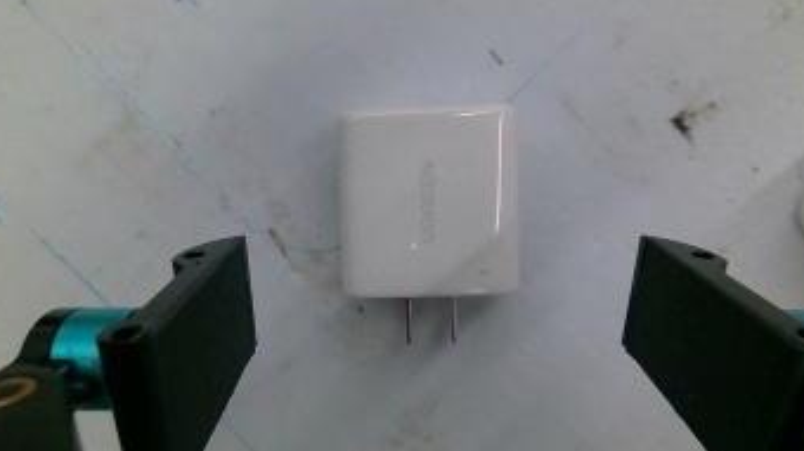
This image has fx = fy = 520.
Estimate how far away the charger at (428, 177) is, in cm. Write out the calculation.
Actual span ≈ 4.8 cm
Edge pixels: (428, 109), (428, 296)
Span in the image = 296 - 109 = 187 px
Distance from the camera = focal length * actual span / span in the image = 520 * 4.8 / 187 = 13.3 cm
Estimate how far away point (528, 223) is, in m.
0.155
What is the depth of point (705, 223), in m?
0.152
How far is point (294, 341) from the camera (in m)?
0.163
